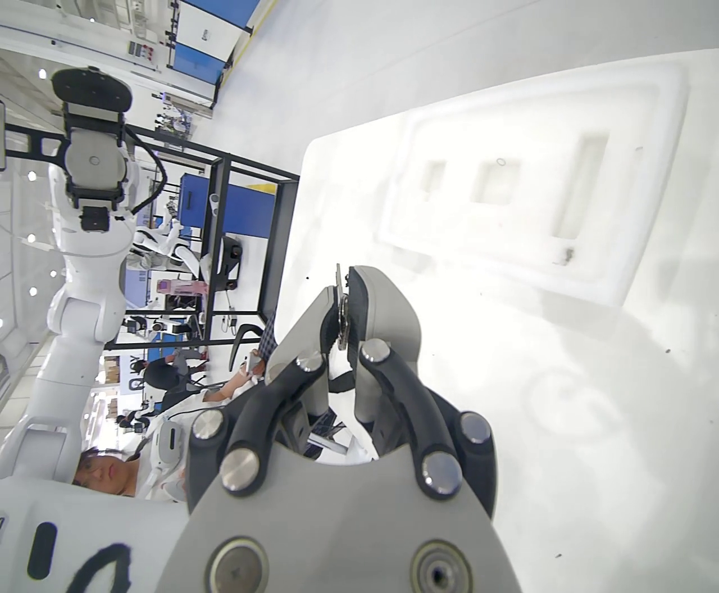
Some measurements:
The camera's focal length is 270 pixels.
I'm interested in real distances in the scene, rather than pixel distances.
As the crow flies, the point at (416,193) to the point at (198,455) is 40.1 cm.
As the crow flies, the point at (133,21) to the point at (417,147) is 576.3 cm.
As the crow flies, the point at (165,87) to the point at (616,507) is 617.4 cm.
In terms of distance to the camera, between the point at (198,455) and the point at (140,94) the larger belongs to the point at (140,94).
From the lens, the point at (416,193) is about 39.5 cm away.
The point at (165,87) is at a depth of 415.5 cm.
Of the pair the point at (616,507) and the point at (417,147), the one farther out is the point at (417,147).
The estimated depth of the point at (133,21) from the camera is 345.6 cm.
